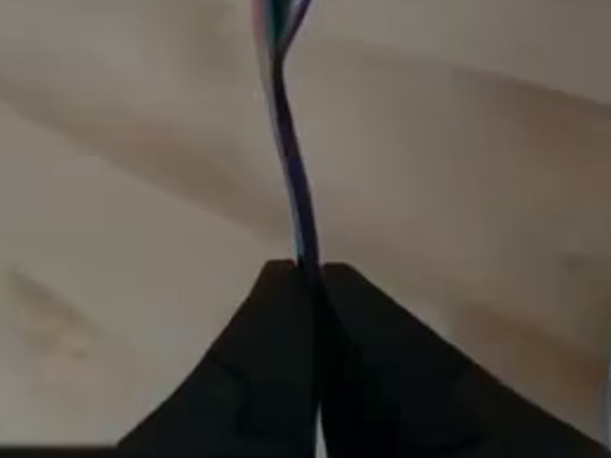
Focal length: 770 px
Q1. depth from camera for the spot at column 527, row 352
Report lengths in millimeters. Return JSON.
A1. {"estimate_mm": 157}

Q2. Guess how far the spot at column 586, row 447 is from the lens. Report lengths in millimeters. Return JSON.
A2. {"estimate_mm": 64}

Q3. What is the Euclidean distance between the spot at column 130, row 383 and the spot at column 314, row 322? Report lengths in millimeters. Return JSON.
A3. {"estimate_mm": 133}

